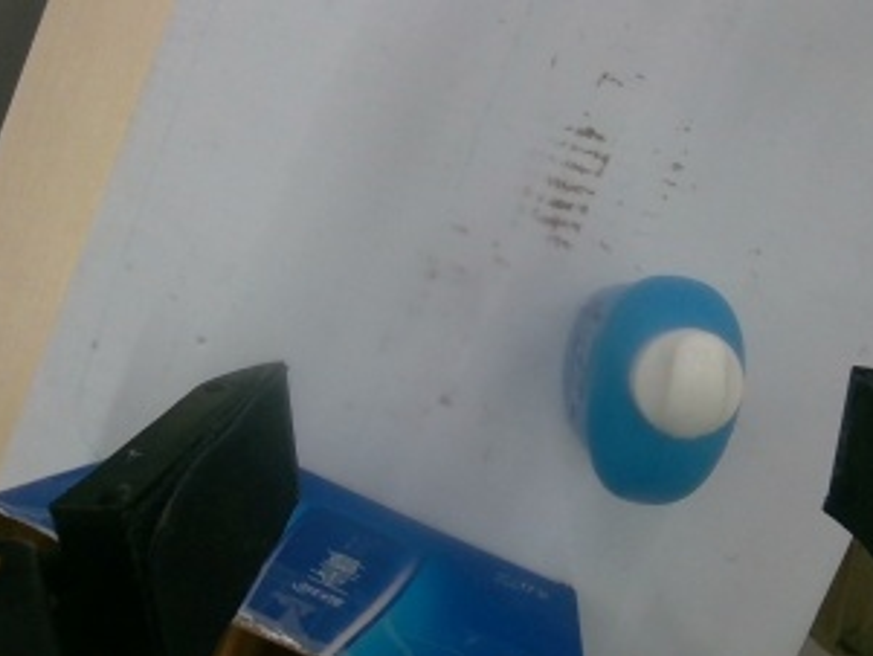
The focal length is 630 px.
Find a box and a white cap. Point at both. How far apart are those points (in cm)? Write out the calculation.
Box: pixel (384, 611), depth ≈ 26.8 cm
White cap: pixel (688, 370), depth ≈ 18.3 cm
Difference across the image ≈ 14.8 cm
Depth difference = 26.8 − 18.3 = 8.5 cm
Distance = √(difference across the image² + depth difference²) = √(14.8² + 8.5²) = 17.1 cm
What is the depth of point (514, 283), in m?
0.38
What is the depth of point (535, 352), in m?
0.38
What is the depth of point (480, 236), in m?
0.38
